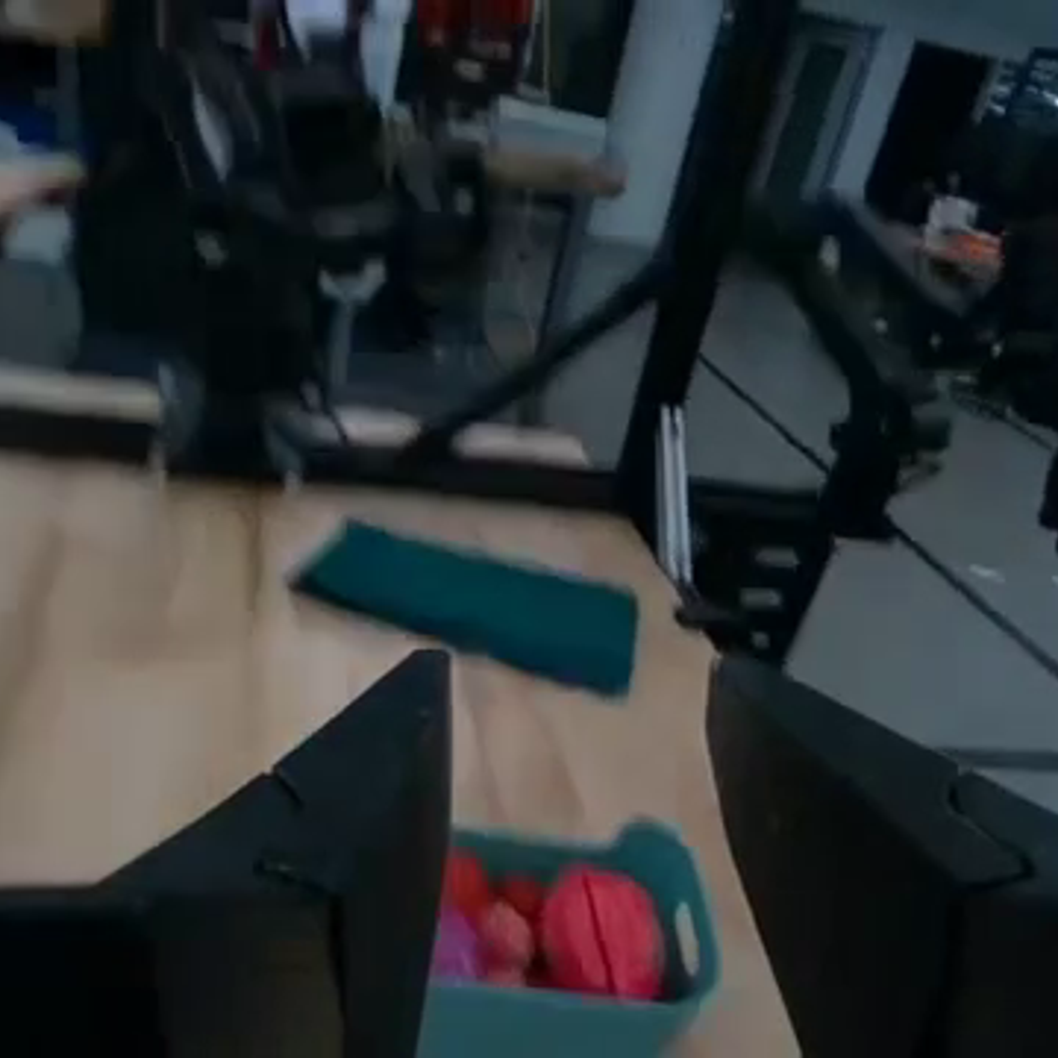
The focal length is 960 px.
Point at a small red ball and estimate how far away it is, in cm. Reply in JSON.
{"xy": [601, 938], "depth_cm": 36.0}
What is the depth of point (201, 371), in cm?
77.2
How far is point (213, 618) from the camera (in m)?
0.61
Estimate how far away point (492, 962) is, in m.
0.38
